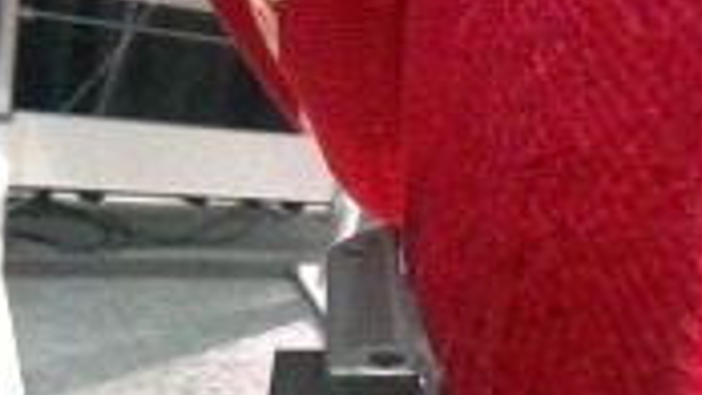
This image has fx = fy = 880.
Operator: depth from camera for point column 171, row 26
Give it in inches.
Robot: 66.4 inches
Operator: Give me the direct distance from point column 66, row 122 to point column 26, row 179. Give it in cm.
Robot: 12.8 centimeters
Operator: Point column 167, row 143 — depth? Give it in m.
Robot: 1.636 meters
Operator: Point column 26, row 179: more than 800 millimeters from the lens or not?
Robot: yes
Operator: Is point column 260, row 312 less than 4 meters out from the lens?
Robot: yes
